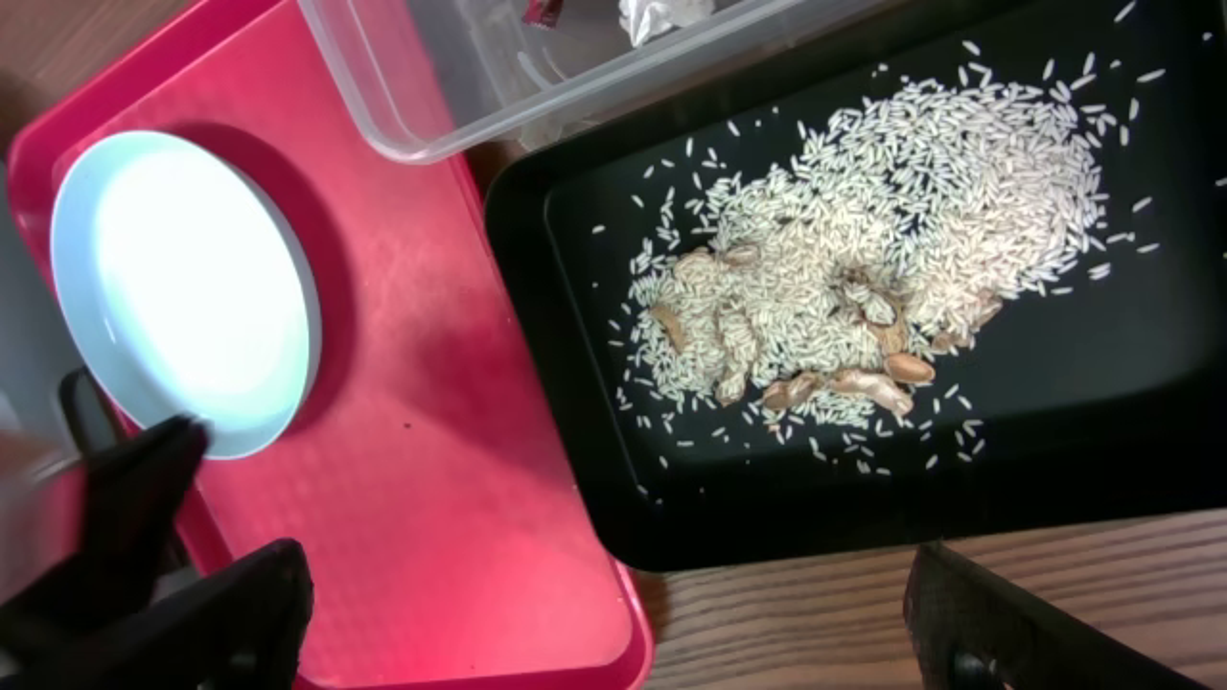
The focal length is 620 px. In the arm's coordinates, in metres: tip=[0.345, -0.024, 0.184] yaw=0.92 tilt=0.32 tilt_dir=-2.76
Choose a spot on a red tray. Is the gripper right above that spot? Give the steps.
Red tray: at (474, 593)
Spot straight below the gripper: (727, 314)
Offset right in the picture ≈ -0.136 m
Offset up in the picture ≈ -0.178 m
Picture right, in the arm's axes = (cos(yaw), sin(yaw)) = (cos(0.92), sin(0.92)) = (0.606, 0.796)
Picture up, in the arm's axes = (-sin(yaw), cos(yaw)) = (-0.796, 0.606)
Move = offset right × picture right + offset up × picture up = -0.136 × (0.606, 0.796) + (-0.178) × (-0.796, 0.606) = (0.059, -0.216) m
New position = tip + move = (0.345, -0.024) + (0.059, -0.216) = (0.404, -0.240) m
Distance to move = √(0.059² + (-0.216)²) = 0.224 m
Lined up (within 0.02 m)? 0.224 ≥ 0.02, so no
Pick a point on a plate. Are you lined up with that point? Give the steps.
Plate: at (185, 286)
Spot straight below the gripper: (727, 314)
Offset right in the picture ≈ -0.311 m
Offset up in the picture ≈ -0.006 m, after correcting for the viewing angle (in raw pixels, the point is above the landing spot)
Picture right, in the arm's axes = (cos(yaw), sin(yaw)) = (cos(0.92), sin(0.92)) = (0.606, 0.796)
Picture up, in the arm's axes = (-sin(yaw), cos(yaw)) = (-0.796, 0.606)
Move = offset right × picture right + offset up × picture up = -0.311 × (0.606, 0.796) + (-0.006) × (-0.796, 0.606) = (-0.184, -0.251) m
New position = tip + move = (0.345, -0.024) + (-0.184, -0.251) = (0.161, -0.275) m
Distance to move = √((-0.184)² + (-0.251)²) = 0.311 m
Lined up (within 0.02 m)? 0.311 ≥ 0.02, so no
